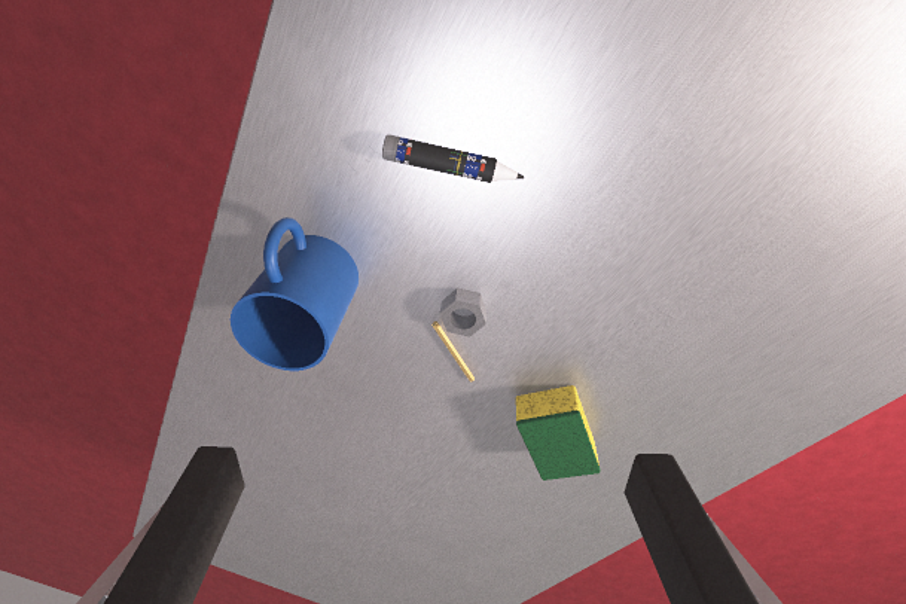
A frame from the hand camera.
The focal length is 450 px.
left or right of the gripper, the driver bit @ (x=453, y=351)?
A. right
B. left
A
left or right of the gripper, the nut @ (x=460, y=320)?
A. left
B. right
B
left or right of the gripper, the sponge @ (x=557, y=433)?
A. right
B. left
A
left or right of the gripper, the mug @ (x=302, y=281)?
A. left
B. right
A
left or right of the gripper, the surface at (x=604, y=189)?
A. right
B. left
A
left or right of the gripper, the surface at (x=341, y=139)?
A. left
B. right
A
